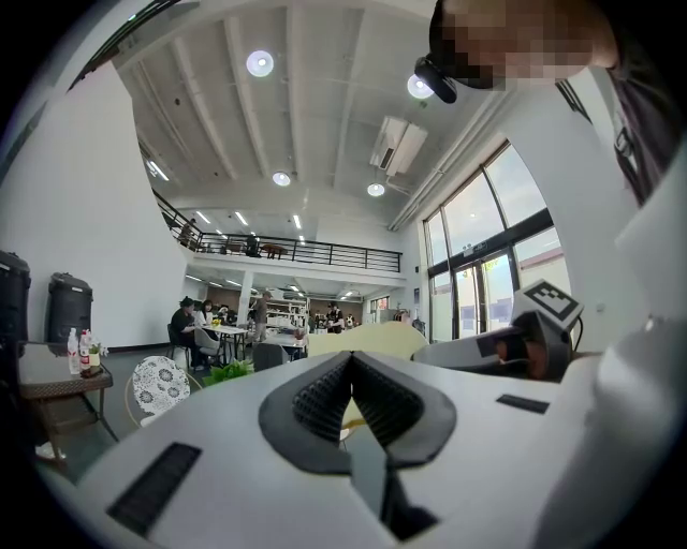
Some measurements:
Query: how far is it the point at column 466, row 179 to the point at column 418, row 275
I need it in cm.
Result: 297 cm.
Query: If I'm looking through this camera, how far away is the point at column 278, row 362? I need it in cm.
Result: 174 cm.
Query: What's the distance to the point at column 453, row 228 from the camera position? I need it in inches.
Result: 147 in.
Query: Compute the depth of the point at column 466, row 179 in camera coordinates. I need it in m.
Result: 3.09 m.
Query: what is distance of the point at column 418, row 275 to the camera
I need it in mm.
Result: 4732 mm.
